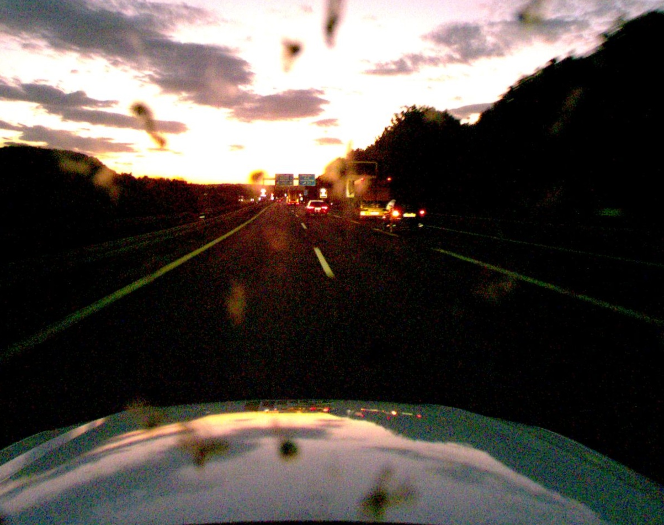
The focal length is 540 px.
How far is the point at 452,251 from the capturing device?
52.0ft

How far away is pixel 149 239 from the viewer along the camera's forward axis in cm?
1393

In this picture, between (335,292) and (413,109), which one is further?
(413,109)

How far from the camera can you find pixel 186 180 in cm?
2144

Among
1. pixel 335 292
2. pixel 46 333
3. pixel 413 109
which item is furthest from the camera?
pixel 413 109

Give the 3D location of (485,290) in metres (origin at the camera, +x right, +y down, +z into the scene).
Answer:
(2.52, 0.43, 9.26)

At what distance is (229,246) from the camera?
1840cm

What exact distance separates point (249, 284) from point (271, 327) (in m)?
3.42

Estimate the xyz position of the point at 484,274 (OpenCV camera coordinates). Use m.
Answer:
(3.00, 0.21, 11.11)

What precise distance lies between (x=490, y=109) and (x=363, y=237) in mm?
39355

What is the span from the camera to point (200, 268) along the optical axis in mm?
12256

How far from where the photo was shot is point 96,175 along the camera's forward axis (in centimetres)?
1132

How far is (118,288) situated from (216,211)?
1791cm

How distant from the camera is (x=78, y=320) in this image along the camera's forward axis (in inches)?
263

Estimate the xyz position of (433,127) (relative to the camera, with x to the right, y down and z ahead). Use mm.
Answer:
(13084, -17305, 69825)

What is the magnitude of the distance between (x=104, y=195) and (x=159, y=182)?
21.3ft

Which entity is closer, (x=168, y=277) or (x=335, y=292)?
(x=335, y=292)

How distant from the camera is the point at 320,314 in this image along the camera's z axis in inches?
291

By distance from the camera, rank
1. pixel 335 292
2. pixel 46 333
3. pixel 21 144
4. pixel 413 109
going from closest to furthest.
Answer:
pixel 46 333 → pixel 335 292 → pixel 21 144 → pixel 413 109

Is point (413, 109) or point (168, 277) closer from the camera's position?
point (168, 277)

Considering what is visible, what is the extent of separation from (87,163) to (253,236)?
1233cm

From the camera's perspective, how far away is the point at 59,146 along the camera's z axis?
10847 millimetres

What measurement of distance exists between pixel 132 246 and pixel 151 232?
2625 millimetres
